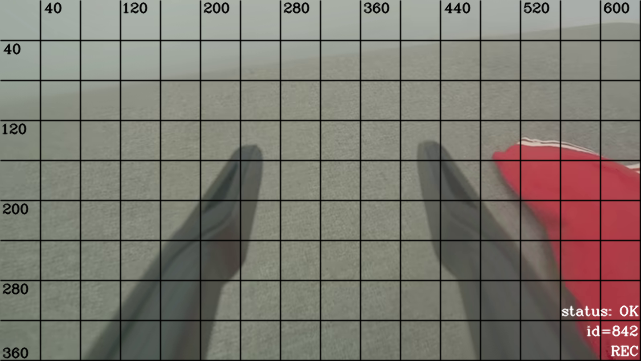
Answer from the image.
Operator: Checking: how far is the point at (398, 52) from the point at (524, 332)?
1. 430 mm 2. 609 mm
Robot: 1. 430 mm
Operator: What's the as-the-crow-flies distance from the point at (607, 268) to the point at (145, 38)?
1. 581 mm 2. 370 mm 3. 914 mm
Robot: 1. 581 mm
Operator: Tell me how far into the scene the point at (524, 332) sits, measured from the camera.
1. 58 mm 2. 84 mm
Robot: 1. 58 mm
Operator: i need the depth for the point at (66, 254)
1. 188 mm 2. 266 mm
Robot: 2. 266 mm
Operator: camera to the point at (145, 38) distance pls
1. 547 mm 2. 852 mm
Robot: 1. 547 mm
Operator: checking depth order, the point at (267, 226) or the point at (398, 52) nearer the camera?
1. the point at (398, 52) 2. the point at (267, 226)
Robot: 2. the point at (267, 226)
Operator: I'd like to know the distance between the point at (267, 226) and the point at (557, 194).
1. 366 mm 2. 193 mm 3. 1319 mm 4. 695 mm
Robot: 2. 193 mm
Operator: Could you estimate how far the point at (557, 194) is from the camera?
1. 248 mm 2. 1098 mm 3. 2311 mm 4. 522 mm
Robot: 1. 248 mm
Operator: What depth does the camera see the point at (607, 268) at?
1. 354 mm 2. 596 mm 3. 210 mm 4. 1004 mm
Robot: 3. 210 mm
